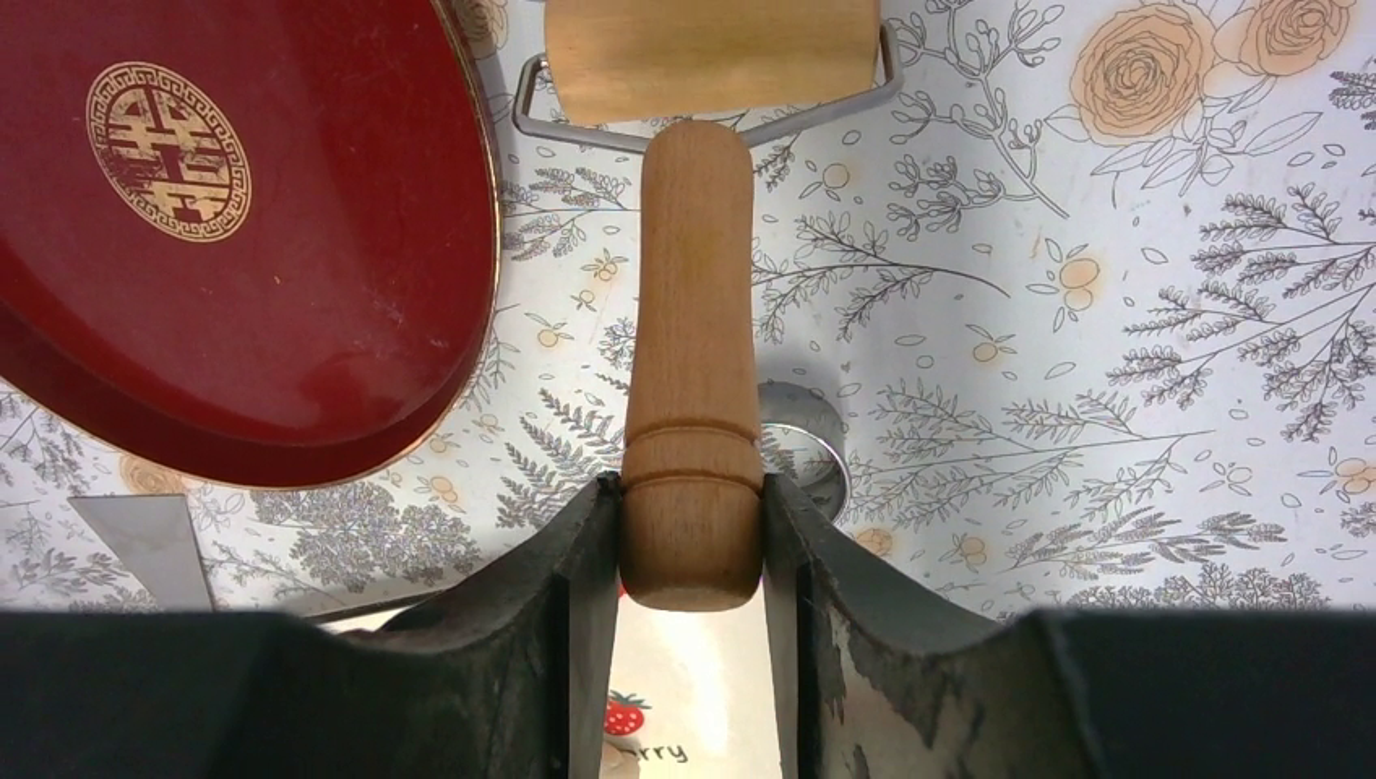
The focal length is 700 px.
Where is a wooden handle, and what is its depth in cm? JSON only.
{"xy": [690, 469], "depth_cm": 13.0}
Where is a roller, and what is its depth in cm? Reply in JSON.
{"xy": [646, 60], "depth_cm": 16.3}
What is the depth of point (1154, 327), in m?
0.254
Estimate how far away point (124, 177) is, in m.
0.291
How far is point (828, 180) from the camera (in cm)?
24.9
